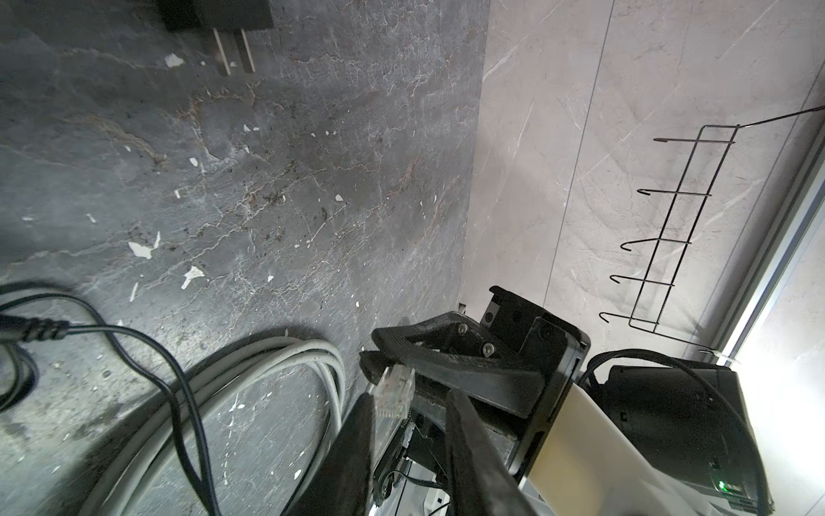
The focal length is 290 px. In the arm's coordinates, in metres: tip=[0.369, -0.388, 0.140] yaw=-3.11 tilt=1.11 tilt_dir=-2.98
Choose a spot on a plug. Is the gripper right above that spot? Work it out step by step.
Plug: pixel (394, 393)
Spot straight below the gripper: (188, 312)
Error right in the picture ≈ 0.003 m
Error up in the picture ≈ 0.001 m
Picture right, in the arm's axes = (cos(yaw), sin(yaw)) = (cos(-3.11), sin(-3.11)) = (-1.000, -0.032)
Picture up, in the arm's axes = (-sin(yaw), cos(yaw)) = (0.032, -1.000)
Move = error right * picture right + error up * picture up = 0.003 * (-1.000, -0.032) + 0.001 * (0.032, -1.000) = (-0.003, -0.001) m
Target = tip + move = (0.369, -0.388) + (-0.003, -0.001) = (0.366, -0.389) m
Length of the move = sqrt((-0.003)^2 + (-0.001)^2) = 0.003 m
Lined up (within 0.02 m)? 0.003 < 0.02, so yes
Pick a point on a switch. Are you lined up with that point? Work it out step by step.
Switch: pixel (394, 447)
Spot straight below the gripper: (188, 312)
Error right in the picture ≈ 0.208 m
Error up in the picture ≈ -0.340 m
Picture right, in the arm's axes = (cos(yaw), sin(yaw)) = (cos(-3.11), sin(-3.11)) = (-1.000, -0.032)
Picture up, in the arm's axes = (-sin(yaw), cos(yaw)) = (0.032, -1.000)
Move = error right * picture right + error up * picture up = 0.208 * (-1.000, -0.032) + (-0.340) * (0.032, -1.000) = (-0.219, 0.333) m
Target = tip + move = (0.369, -0.388) + (-0.219, 0.333) = (0.150, -0.055) m
Length of the move = sqrt((-0.219)^2 + 0.333^2) = 0.399 m
Lined up (within 0.02 m)? 0.399 >= 0.02, so no
